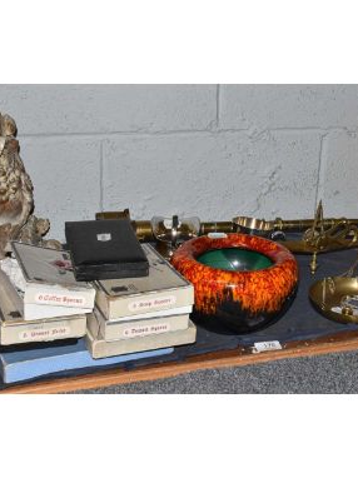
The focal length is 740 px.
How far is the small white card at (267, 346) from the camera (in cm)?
113.5
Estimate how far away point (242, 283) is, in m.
1.11
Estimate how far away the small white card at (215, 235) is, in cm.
121.1
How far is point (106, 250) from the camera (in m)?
1.08
